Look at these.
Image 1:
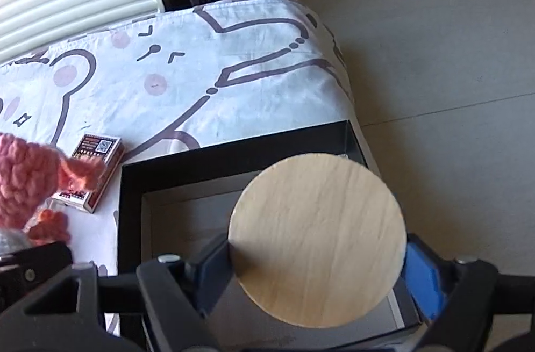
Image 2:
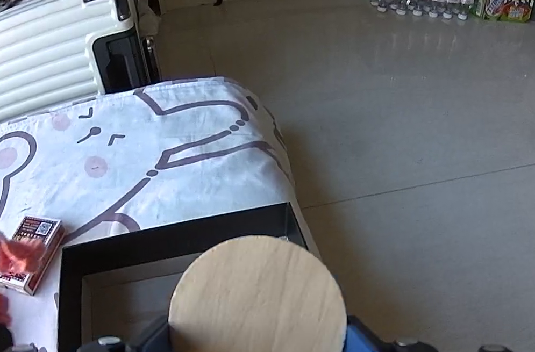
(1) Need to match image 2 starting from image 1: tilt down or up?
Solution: Up.
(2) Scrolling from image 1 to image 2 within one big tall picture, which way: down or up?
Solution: Up.
